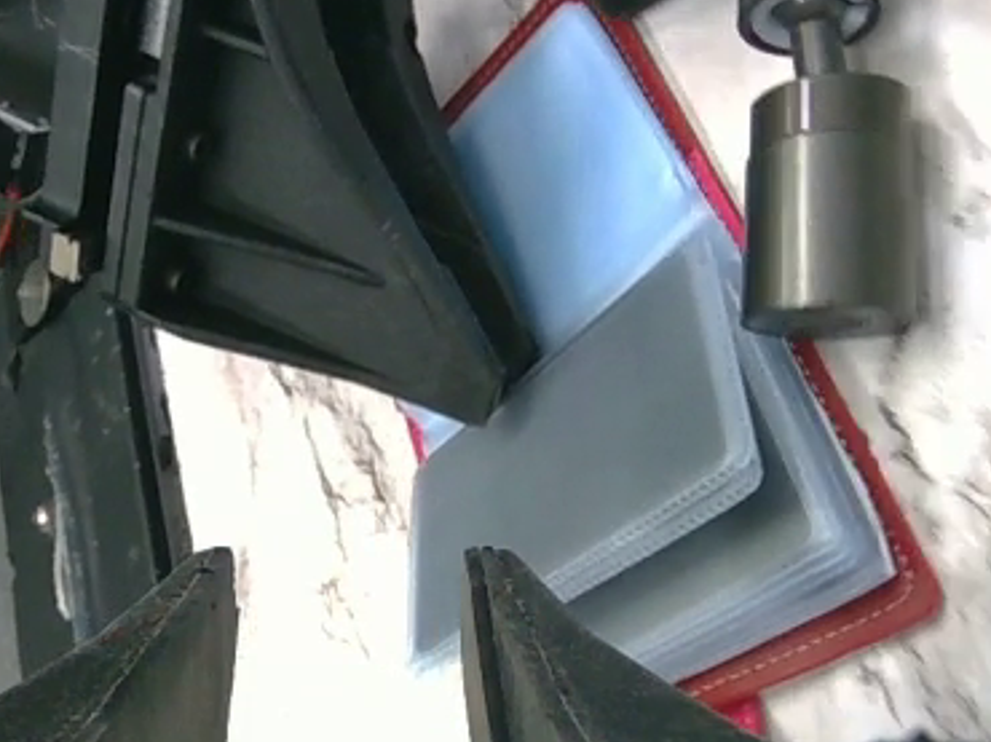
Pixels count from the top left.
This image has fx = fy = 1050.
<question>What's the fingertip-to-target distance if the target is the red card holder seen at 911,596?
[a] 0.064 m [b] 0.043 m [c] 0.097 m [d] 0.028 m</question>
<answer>[c] 0.097 m</answer>
